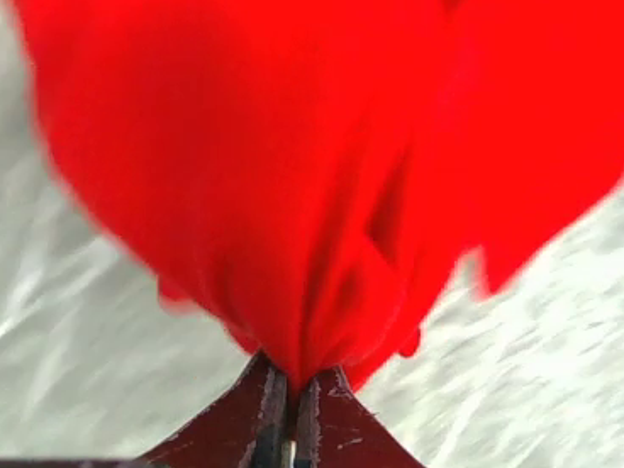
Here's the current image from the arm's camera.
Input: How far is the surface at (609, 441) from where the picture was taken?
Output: 51.9 cm
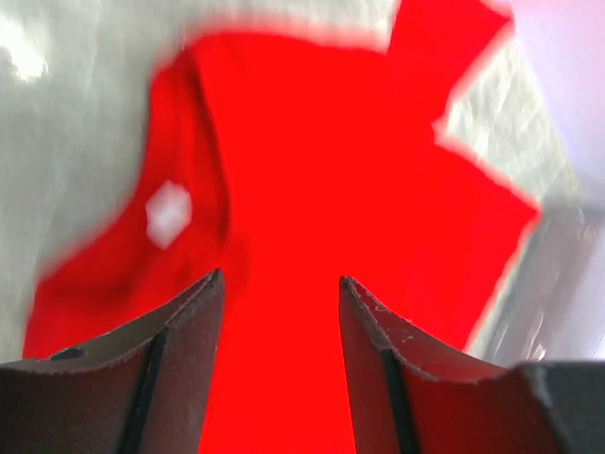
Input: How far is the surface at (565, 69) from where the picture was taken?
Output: 45.8 cm
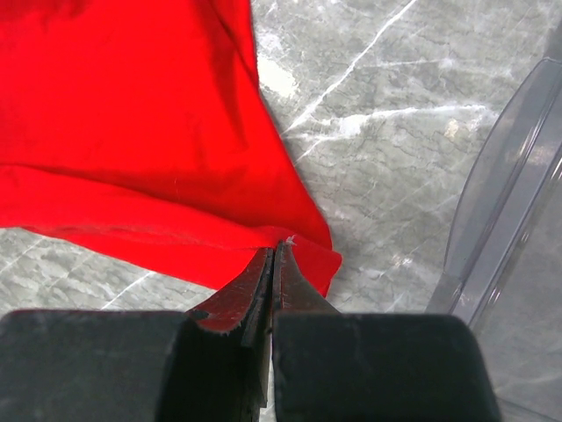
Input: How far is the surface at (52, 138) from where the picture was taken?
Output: 25.2 cm
